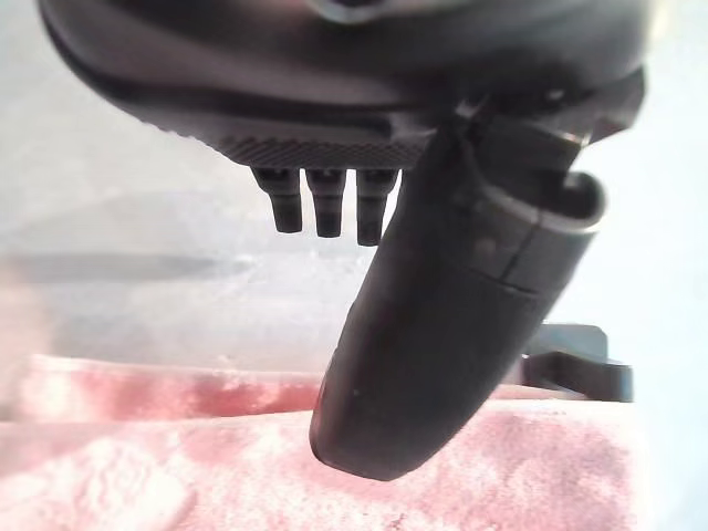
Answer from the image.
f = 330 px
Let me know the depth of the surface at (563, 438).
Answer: roughly 0.185 m
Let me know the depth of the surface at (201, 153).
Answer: roughly 0.247 m
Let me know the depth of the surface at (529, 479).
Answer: roughly 0.182 m
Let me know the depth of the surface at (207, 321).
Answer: roughly 0.227 m
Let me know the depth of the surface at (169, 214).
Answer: roughly 0.238 m
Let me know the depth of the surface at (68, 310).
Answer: roughly 0.221 m
